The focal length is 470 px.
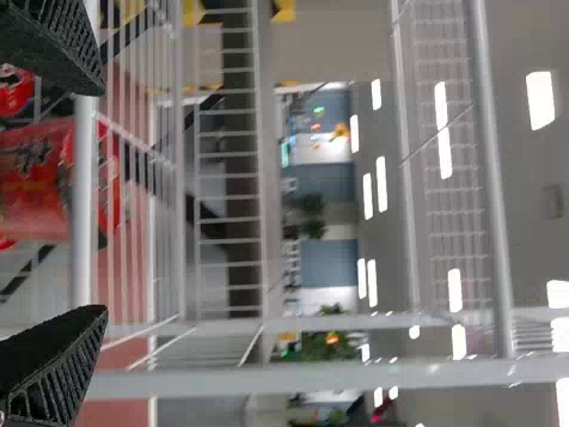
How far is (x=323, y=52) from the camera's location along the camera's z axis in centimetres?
203.2

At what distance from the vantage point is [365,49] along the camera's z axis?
6.601 feet

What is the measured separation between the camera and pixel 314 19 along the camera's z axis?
174.8cm

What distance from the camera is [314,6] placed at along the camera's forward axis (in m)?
1.655

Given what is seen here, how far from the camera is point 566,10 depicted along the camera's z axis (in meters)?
1.718

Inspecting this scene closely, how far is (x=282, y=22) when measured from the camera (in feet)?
5.789

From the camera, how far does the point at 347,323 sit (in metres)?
0.547

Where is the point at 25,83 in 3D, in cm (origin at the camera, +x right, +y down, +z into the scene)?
(-29.3, -14.8, 52.7)

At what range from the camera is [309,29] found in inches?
71.71

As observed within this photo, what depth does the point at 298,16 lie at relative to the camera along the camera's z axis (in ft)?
5.659
